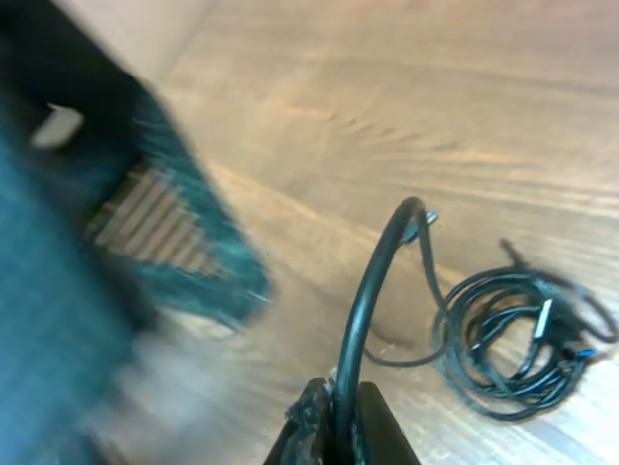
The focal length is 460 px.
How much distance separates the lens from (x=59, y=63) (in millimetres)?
120

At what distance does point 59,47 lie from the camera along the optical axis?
117mm

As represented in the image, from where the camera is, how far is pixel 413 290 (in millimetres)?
407

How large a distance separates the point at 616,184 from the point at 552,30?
197mm

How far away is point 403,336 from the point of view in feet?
1.29

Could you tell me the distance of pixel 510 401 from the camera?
321mm

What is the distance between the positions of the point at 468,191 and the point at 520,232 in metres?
0.07

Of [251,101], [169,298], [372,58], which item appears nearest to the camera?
[169,298]

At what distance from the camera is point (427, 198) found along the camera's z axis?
0.44 m

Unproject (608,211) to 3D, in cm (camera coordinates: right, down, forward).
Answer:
(23.7, -1.7, 33.8)

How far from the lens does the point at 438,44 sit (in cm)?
52.6

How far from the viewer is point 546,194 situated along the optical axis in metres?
0.37

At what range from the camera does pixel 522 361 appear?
0.33 metres

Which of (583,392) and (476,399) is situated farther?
(476,399)

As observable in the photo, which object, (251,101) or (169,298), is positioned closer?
(169,298)

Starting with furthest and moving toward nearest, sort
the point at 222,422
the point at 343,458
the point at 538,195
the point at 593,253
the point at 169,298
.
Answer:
the point at 222,422
the point at 538,195
the point at 593,253
the point at 169,298
the point at 343,458

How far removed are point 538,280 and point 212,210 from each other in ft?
0.95

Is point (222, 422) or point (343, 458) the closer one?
point (343, 458)

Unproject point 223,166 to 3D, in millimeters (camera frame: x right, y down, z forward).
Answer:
(-119, -93, 658)

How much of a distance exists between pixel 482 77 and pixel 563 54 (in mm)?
80

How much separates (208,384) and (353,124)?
338 mm

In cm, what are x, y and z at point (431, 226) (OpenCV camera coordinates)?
(11.7, -0.5, 42.4)
